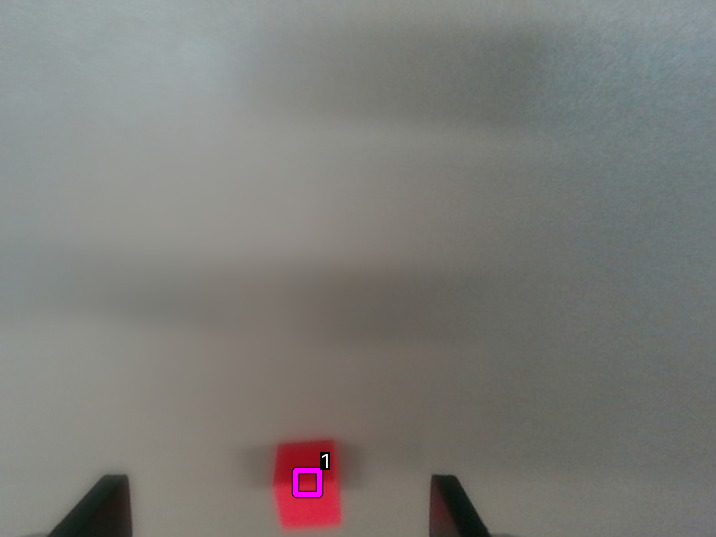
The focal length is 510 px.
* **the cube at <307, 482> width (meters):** 0.04
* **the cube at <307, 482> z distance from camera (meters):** 0.27
